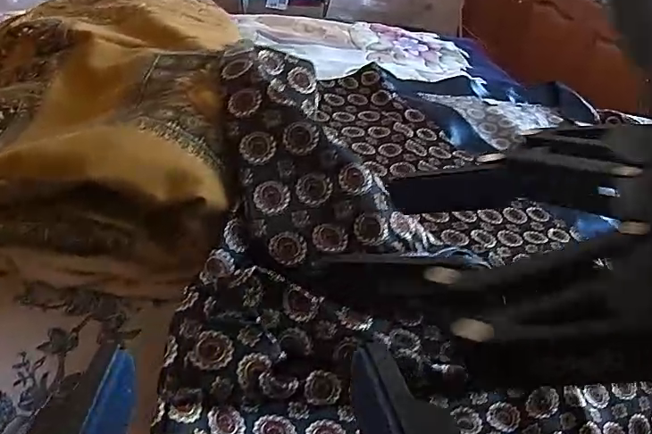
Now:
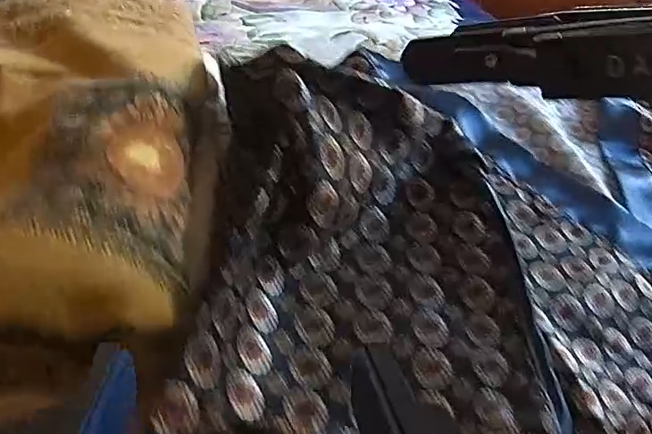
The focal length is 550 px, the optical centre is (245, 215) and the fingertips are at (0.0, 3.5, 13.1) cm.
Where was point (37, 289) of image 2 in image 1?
[142, 166]
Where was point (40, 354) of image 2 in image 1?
[126, 227]
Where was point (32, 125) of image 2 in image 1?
[120, 77]
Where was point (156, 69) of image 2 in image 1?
[220, 49]
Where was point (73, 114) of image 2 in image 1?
[158, 70]
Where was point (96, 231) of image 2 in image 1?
[183, 139]
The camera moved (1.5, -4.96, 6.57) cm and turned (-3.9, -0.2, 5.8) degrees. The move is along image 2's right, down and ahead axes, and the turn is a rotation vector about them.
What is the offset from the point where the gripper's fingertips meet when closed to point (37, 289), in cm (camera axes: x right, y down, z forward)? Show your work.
Same point in image 1: (142, 166)
Lens distortion: small
With the camera's turn undone = (142, 166) rotated by (3.9, 0.2, -5.8) degrees = (137, 139)
Shift in y = 139 - 289 = -150 px
Pixels from centre = 139 - 215 = -76 px
Depth = (focal length * move down - pixels from centre * move ahead) / shift = (550 * (-4.96) - (-76) * 6.57) / (-150) = (-2728 - (-499.32)) / (-150) = -2228.68 / (-150) = 14.9 cm
Right of the camera ~ -6.0 cm
Down from the camera ~ 2.1 cm
Offset = (right, down, depth) - fingertips = (-6.0, 2.1, 14.9) - (0.0, 3.5, 13.1) = (-6.0, -1.4, 1.8) cm
Between the fingers? no
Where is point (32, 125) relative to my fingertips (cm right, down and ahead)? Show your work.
Same point in image 1: (120, 77)
Lens distortion: significant, but it mostly cancels in the depth
With the camera's turn undone = (120, 77) rotated by (3.9, 0.2, -5.8) degrees = (104, 50)
Shift in y = 50 - 125 = -75 px
Pixels from centre = 50 - 215 = -165 px
Depth = (focal length * move down - pixels from centre * move ahead) / shift = (550 * (-4.96) - (-165) * 6.57) / (-75) = (-2728 - (-1084.05)) / (-75) = -1643.95 / (-75) = 21.9 cm
Right of the camera ~ -9.1 cm
Down from the camera ~ -3.8 cm
Offset = (right, down, depth) - fingertips = (-9.1, -3.8, 21.9) - (0.0, 3.5, 13.1) = (-9.1, -7.3, 8.8) cm
Between the fingers? no
